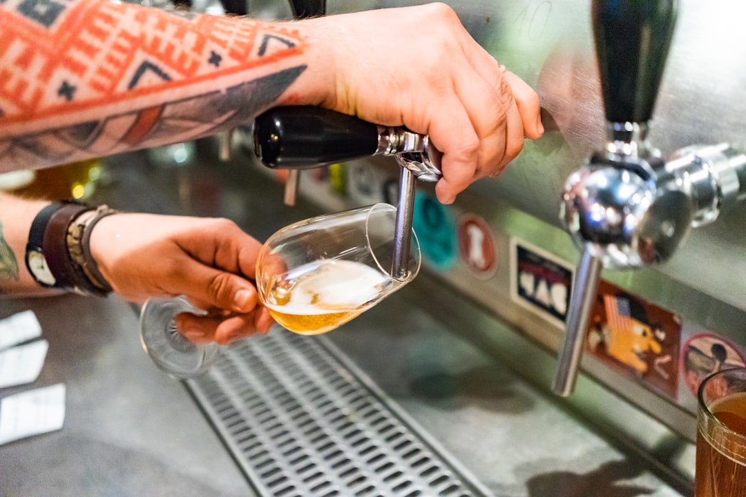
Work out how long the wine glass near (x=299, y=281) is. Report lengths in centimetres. 15.8 centimetres.
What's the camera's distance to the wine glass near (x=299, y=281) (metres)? 0.483 metres.
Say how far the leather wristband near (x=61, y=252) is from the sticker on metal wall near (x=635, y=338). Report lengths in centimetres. 37.6 centimetres.
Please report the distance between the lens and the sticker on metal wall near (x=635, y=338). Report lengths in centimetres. 55.0 centimetres.
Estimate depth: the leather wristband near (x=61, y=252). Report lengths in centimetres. 59.3 centimetres.
